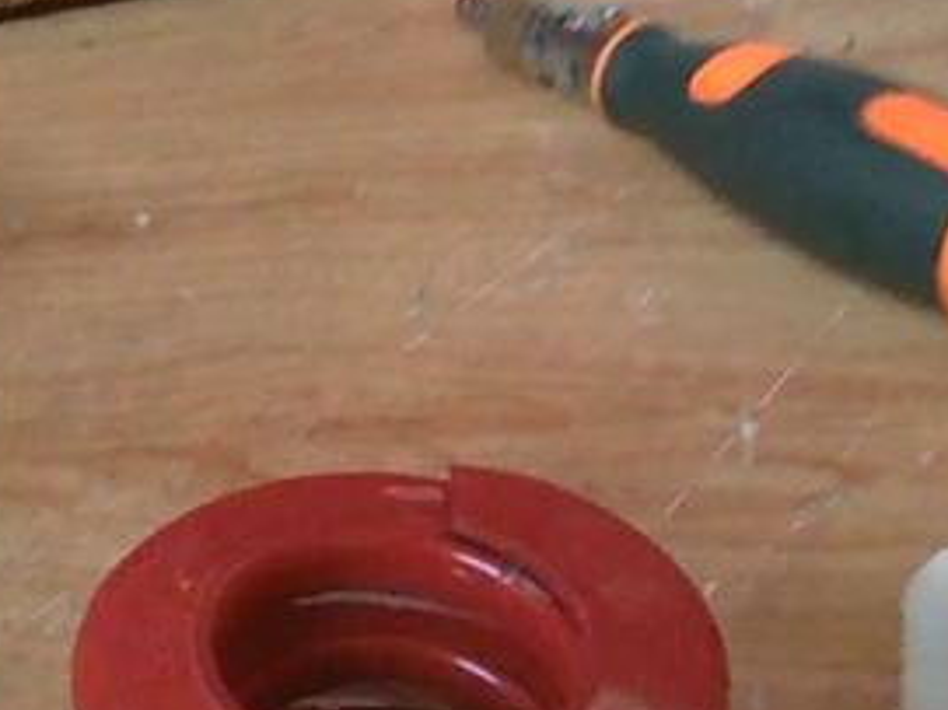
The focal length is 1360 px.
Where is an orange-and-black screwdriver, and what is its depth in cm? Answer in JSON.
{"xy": [872, 176], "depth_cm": 24.8}
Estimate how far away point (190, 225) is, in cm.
34.5
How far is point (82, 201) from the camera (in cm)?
36.5
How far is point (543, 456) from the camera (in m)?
0.258
